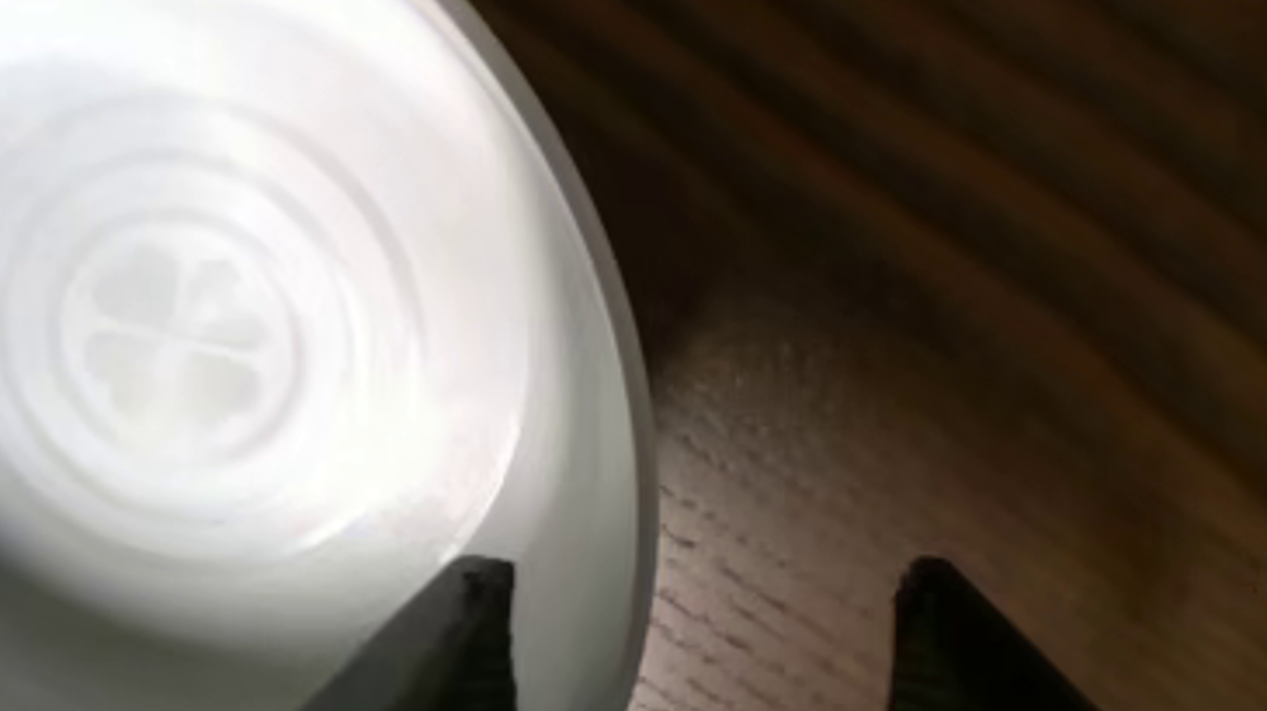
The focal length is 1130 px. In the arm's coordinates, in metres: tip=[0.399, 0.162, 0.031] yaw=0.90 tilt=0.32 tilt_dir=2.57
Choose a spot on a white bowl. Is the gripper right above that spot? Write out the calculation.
White bowl: pixel (60, 143)
Spot straight below the gripper: (687, 459)
Gap right in the picture ≈ -0.072 m
Gap up in the picture ≈ 0.037 m
Picture right, in the arm's axes = (cos(yaw), sin(yaw)) = (cos(0.90), sin(0.90)) = (0.622, 0.783)
Picture up, in the arm's axes = (-sin(yaw), cos(yaw)) = (-0.783, 0.622)
Move = gap right × picture right + gap up × picture up = -0.072 × (0.622, 0.783) + 0.037 × (-0.783, 0.622) = (-0.074, -0.033) m
Target = tip + move = (0.399, 0.162) + (-0.074, -0.033) = (0.325, 0.129) m
Length of the move = √((-0.074)² + (-0.033)²) = 0.081 m
Lined up (within 0.02 m)? 0.081 ≥ 0.02, so no
